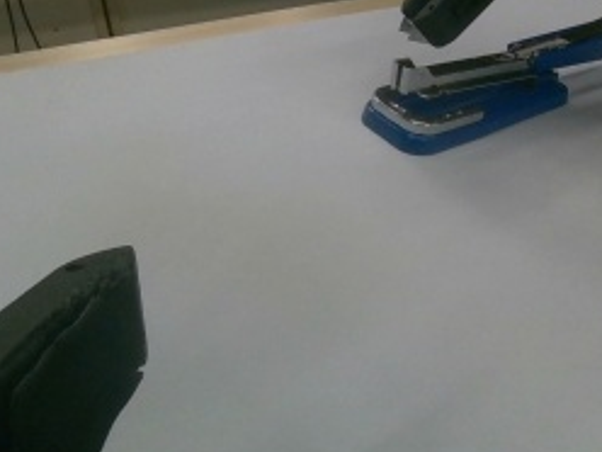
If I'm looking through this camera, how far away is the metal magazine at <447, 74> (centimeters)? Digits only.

28.7

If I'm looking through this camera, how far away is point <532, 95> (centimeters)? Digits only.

31.4

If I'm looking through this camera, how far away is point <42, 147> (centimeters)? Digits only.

28.7

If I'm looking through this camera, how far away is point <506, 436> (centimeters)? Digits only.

15.7

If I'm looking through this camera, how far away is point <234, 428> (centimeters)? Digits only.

16.0

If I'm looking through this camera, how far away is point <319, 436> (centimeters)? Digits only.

15.8

